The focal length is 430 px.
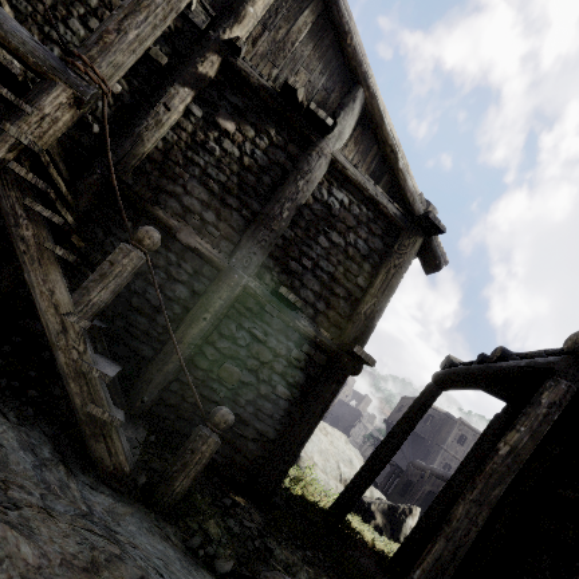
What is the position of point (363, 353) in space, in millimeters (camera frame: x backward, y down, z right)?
(-7120, 1099, 1272)

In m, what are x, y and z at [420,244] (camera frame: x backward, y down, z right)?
(-8.41, -0.85, 2.59)

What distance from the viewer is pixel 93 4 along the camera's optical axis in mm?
7074

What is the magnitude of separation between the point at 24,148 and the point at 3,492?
323 centimetres

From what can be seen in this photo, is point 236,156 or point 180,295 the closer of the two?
point 180,295

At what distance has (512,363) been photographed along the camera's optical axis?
766cm

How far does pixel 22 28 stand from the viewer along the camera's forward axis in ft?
15.2

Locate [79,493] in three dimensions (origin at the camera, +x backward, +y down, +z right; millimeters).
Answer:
(-3826, 1855, -1882)

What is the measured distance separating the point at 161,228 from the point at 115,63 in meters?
2.51

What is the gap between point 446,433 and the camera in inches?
1334

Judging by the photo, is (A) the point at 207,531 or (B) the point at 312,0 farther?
(B) the point at 312,0

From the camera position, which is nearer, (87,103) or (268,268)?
(87,103)

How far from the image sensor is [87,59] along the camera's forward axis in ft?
15.5

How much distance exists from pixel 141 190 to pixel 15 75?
2.28 metres

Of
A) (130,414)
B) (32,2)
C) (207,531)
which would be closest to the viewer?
(207,531)

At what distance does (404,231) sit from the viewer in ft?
27.5

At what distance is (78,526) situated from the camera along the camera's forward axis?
323cm

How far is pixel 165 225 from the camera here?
6952mm

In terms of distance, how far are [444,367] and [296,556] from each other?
258 inches

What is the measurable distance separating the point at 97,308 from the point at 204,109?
4.33 metres

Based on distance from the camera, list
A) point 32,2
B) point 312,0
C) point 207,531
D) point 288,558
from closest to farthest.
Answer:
point 207,531
point 288,558
point 32,2
point 312,0

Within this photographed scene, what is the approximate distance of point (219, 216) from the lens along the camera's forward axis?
7314 millimetres

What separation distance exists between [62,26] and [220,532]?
24.4ft
